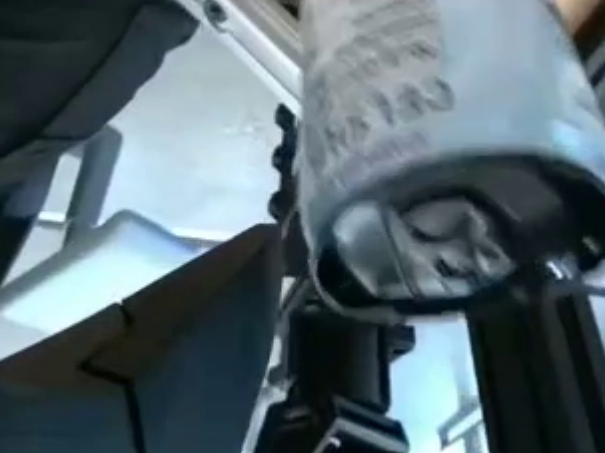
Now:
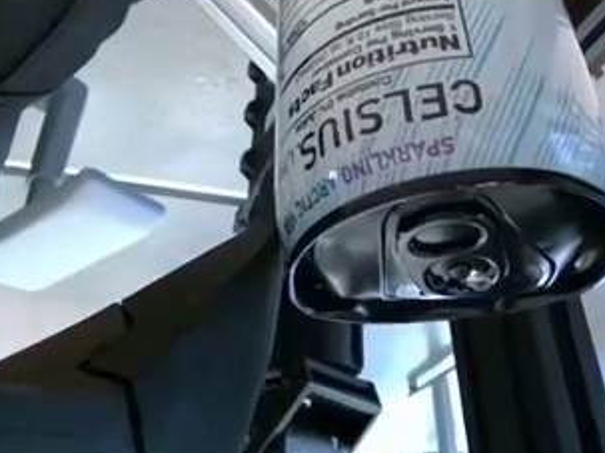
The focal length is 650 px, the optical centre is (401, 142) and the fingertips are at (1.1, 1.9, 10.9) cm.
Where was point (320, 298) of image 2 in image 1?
[348, 296]
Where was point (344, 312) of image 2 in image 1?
[371, 310]
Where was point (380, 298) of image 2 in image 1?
[407, 298]
